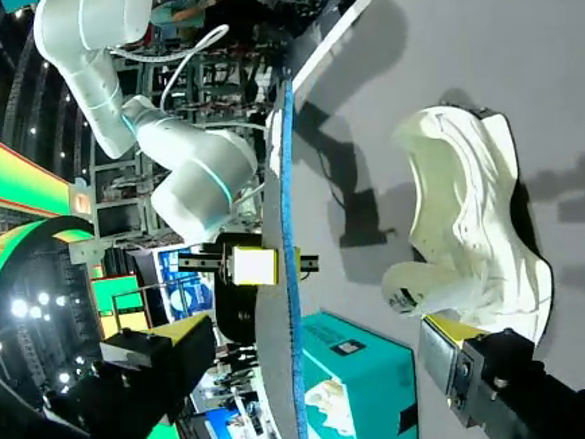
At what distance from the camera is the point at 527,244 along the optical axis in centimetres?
22.4

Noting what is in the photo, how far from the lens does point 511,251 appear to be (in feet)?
0.630

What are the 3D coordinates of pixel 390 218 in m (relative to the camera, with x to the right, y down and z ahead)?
(0.159, -0.001, 0.447)

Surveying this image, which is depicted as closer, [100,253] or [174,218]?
[174,218]

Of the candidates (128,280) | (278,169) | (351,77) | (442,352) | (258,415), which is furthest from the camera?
(128,280)

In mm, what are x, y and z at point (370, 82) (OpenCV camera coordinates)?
(127, -235, 435)

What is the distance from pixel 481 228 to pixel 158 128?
1.743 ft

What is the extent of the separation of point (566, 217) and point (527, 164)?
0.069m

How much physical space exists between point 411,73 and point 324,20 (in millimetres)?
1977

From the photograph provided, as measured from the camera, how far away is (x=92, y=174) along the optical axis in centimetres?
190.7

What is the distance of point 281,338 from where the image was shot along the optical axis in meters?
0.153

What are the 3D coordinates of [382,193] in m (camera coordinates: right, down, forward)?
(0.148, -0.044, 0.455)

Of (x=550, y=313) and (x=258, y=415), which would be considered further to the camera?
(x=258, y=415)

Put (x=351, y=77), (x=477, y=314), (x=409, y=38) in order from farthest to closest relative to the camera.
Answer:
(x=351, y=77), (x=409, y=38), (x=477, y=314)

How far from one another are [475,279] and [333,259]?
1.538 ft

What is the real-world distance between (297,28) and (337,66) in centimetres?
218.0

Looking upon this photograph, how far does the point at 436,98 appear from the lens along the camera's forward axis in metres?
0.314

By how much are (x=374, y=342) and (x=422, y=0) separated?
589 mm

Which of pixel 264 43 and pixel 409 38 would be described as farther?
pixel 264 43

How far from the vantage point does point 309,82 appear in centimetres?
65.2

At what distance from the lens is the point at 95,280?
5.155 metres

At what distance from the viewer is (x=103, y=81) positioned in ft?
1.234

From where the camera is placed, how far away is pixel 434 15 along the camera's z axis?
0.901 feet
